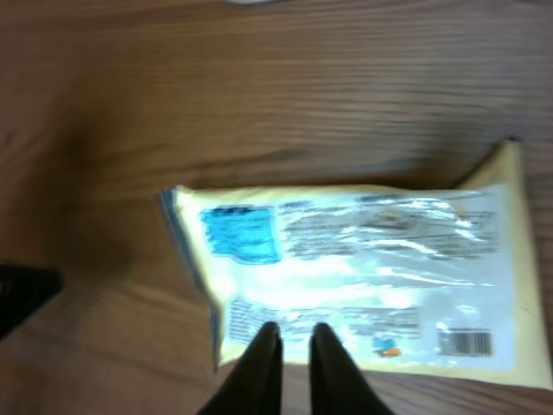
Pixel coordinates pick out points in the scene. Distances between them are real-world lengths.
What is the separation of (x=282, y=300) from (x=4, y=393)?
0.391m

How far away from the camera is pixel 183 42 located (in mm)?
256

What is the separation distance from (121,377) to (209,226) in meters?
0.206

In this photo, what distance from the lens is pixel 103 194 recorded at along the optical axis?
311mm

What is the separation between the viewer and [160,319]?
1.023ft

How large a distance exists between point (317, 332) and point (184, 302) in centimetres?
23.4

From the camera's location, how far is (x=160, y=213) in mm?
291

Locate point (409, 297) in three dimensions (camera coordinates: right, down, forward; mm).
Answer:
(69, 47, 190)

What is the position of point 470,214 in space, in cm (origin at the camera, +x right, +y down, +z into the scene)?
(9.2, 0.4, 17.3)

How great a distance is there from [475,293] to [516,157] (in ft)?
0.250

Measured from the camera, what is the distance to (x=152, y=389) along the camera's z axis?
332mm

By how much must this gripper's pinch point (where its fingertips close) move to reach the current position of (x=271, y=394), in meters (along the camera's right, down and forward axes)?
(-0.005, 0.002, -0.022)

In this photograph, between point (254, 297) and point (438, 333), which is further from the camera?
point (254, 297)

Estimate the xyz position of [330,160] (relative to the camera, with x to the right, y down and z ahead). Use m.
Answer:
(0.034, -0.029, 0.232)

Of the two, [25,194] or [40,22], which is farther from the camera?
[25,194]

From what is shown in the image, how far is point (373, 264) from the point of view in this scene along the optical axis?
0.635ft

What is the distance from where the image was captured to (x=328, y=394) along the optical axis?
0.061 meters

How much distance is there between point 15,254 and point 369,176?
1.134 feet

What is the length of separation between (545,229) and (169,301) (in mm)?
263

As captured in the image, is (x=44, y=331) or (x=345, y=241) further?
(x=44, y=331)

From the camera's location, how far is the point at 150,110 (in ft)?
0.909

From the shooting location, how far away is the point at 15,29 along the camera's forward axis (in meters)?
0.314

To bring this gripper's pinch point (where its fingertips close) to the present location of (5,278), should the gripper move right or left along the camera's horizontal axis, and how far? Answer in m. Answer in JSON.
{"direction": "left", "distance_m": 0.150}

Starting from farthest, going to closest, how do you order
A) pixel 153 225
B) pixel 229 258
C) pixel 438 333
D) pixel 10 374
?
pixel 10 374, pixel 153 225, pixel 229 258, pixel 438 333

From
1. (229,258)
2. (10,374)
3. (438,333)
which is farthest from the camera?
(10,374)

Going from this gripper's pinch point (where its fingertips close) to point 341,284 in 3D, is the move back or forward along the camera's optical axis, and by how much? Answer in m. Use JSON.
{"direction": "forward", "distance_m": 0.109}

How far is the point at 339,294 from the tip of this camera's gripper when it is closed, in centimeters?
11.7
